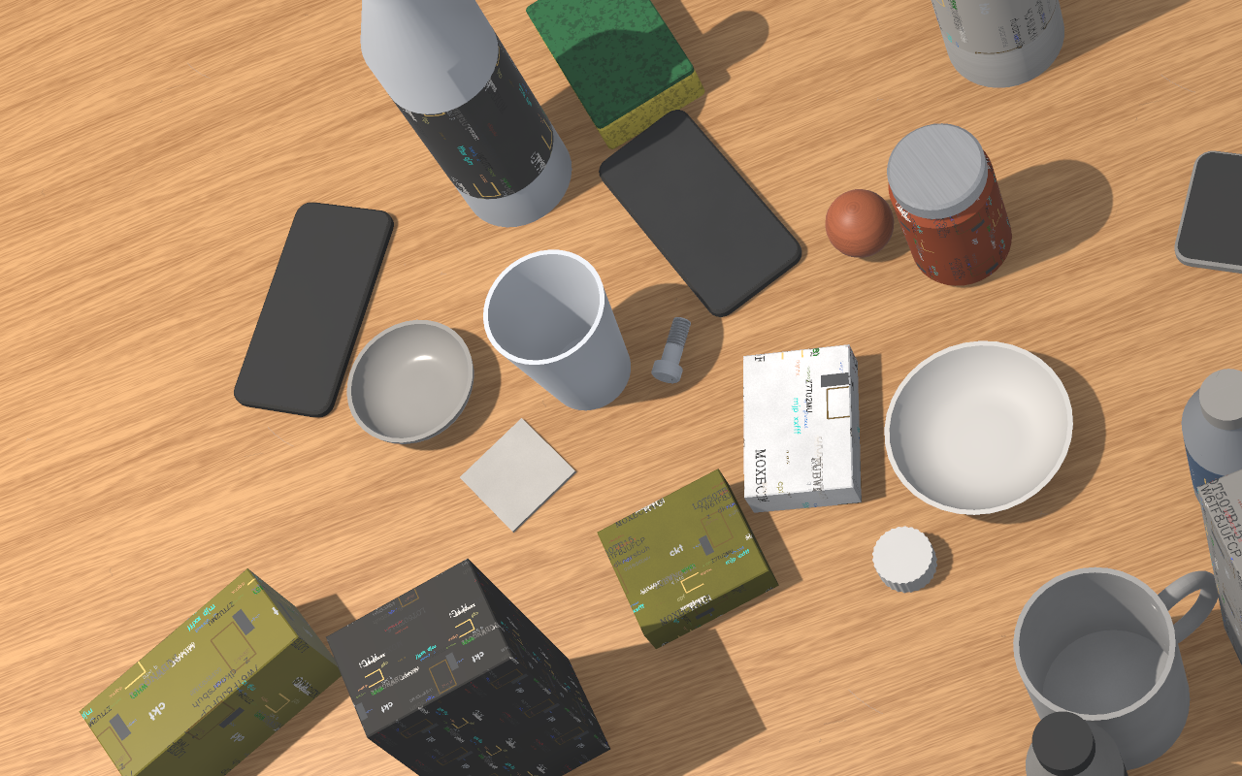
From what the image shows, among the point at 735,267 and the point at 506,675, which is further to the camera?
the point at 735,267

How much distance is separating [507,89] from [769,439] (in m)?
0.27

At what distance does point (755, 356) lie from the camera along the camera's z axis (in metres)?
1.46

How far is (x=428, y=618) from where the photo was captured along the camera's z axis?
4.175ft

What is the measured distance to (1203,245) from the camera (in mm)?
1421

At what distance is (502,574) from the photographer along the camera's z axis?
147.5 centimetres

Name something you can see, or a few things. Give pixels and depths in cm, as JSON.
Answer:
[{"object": "bowl", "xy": [978, 428], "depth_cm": 141.9}]

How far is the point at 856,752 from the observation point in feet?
4.47

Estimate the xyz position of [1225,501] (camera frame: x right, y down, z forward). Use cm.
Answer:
(29.0, 5.5, 113.5)

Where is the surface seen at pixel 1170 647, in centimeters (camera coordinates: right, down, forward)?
(28.6, 13.5, 123.3)

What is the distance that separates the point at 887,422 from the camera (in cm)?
141.4

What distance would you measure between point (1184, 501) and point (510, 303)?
1.383ft

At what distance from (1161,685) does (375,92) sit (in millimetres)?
719

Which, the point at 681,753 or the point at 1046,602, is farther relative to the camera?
the point at 681,753

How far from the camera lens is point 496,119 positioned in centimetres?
147.2

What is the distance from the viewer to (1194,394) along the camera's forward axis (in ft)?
4.26

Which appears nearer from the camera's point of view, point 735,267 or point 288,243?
point 735,267

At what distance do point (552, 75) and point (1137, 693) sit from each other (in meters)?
0.59
